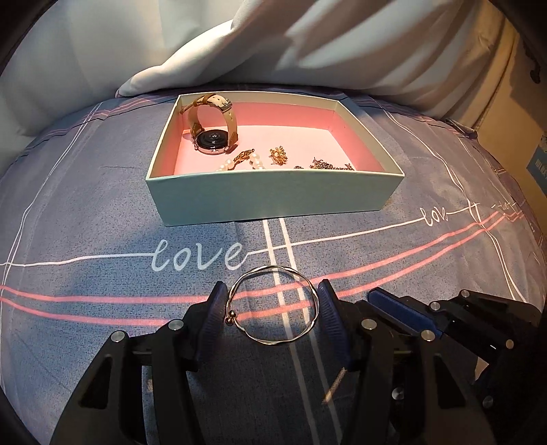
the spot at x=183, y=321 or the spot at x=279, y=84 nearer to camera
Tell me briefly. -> The spot at x=183, y=321, it seems.
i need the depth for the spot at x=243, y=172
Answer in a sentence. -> Its depth is about 12.0 cm.
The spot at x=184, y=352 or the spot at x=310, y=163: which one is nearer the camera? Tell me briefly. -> Closer: the spot at x=184, y=352
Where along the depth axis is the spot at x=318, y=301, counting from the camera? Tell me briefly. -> Depth: 13.1 cm.
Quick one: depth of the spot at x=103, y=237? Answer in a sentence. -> It's 12.4 cm away.
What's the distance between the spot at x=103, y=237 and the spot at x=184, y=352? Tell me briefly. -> approx 12.2 cm
